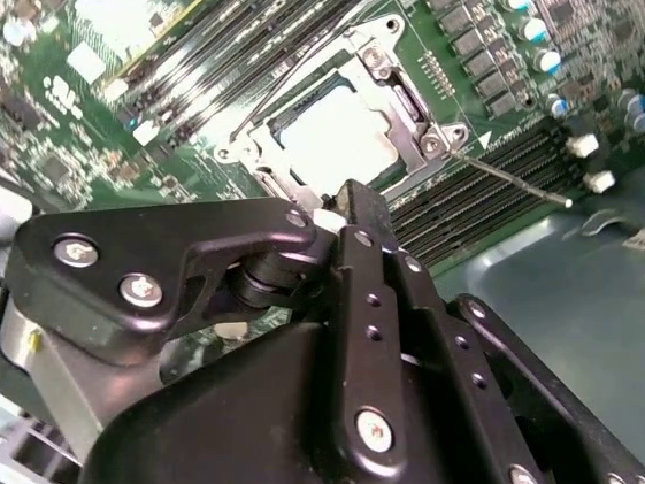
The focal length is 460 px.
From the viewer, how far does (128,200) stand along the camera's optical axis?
0.760 ft

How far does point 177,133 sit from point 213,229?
12.5 cm

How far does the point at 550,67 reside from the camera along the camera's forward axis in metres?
0.18

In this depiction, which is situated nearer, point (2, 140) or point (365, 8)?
point (365, 8)

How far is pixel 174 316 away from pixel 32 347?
25 mm

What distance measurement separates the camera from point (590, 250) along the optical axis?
0.20m

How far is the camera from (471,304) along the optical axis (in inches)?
4.94

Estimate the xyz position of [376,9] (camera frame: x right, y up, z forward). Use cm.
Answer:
(2.2, 9.4, 18.2)

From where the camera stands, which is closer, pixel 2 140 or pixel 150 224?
pixel 150 224

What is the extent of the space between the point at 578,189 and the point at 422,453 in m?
0.19

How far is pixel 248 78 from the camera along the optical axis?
0.20 meters

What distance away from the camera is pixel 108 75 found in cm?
20.0

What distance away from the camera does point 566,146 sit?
0.20 metres

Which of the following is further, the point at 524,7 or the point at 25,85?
the point at 25,85

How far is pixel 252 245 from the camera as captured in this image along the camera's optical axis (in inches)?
4.04

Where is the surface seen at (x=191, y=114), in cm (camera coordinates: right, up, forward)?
(-5.9, 5.7, 20.4)

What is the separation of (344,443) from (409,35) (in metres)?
0.17

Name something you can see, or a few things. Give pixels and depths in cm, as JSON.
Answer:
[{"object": "socket", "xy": [331, 132], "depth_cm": 20.1}]
